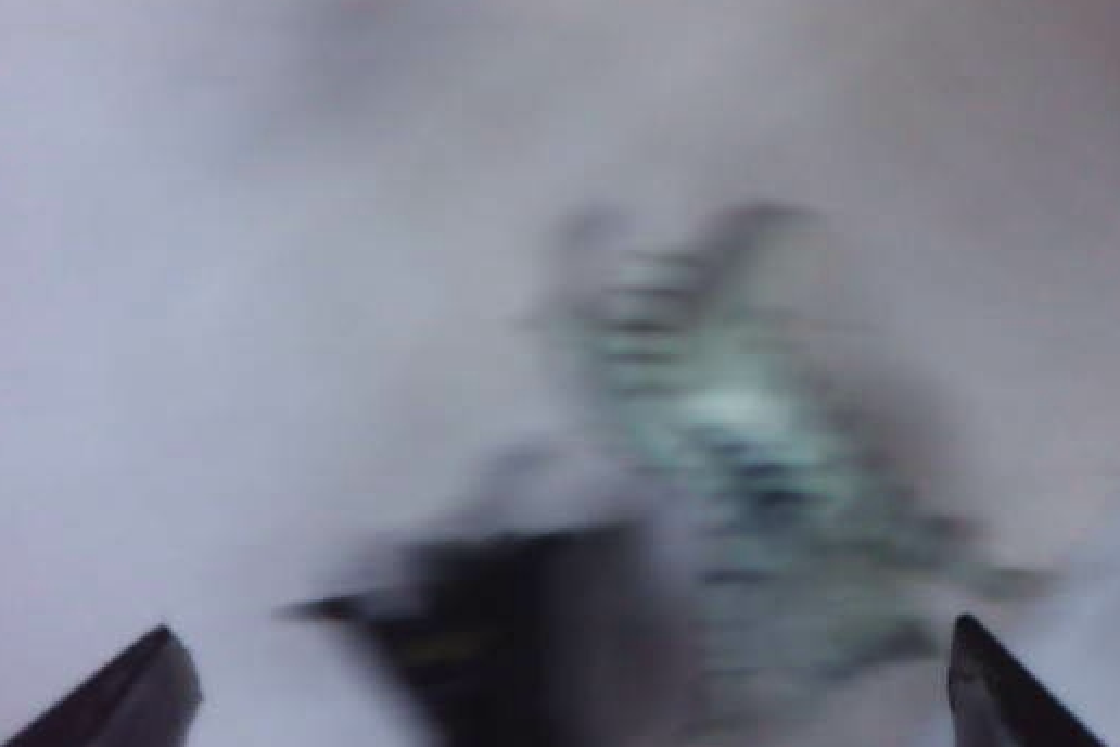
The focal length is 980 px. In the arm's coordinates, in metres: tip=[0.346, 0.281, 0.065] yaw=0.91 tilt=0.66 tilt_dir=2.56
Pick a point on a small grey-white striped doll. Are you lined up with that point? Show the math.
Small grey-white striped doll: pixel (752, 457)
Spot straight below the gripper: (612, 565)
Gap right in the image ≈ 0.018 m
Gap up in the image ≈ 0.015 m
Image right, in the arm's axes = (cos(yaw), sin(yaw)) = (cos(0.91), sin(0.91)) = (0.614, 0.790)
Image up, in the arm's axes = (-sin(yaw), cos(yaw)) = (-0.790, 0.614)
Move = gap right * image right + gap up * image up = 0.018 * (0.614, 0.790) + 0.015 * (-0.790, 0.614) = (-0.001, 0.023) m
Target = tip + move = (0.346, 0.281) + (-0.001, 0.023) = (0.345, 0.304) m
Distance to move = sqrt((-0.001)^2 + 0.023^2) = 0.023 m
Lined up (within 0.02 m)? 0.023 >= 0.02, so no
